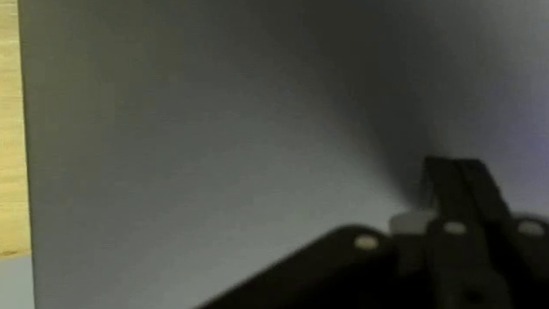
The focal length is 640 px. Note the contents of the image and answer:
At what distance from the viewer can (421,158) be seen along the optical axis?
0.579 feet

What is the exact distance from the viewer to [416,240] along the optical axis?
13.0cm

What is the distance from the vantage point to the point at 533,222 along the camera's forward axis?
0.411 feet

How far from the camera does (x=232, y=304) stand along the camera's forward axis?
10.2 centimetres

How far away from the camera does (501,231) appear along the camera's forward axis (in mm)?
125

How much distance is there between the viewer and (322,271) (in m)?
0.110
